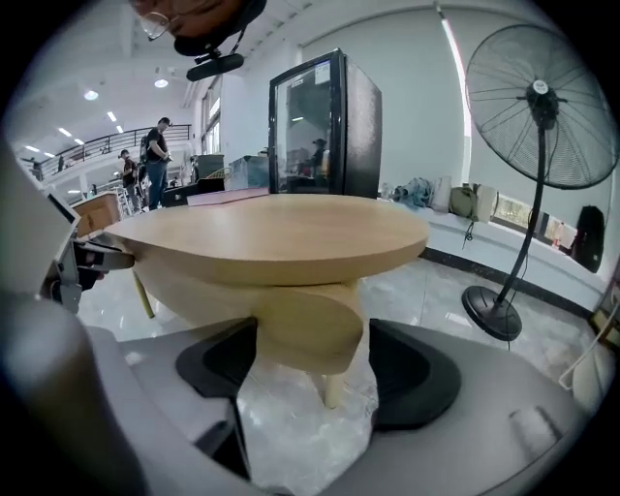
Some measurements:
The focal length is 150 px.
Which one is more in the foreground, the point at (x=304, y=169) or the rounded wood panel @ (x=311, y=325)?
The rounded wood panel @ (x=311, y=325) is closest.
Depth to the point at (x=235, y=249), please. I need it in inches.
About 3.4 in.
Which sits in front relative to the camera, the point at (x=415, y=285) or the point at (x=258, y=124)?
Should be the point at (x=415, y=285).
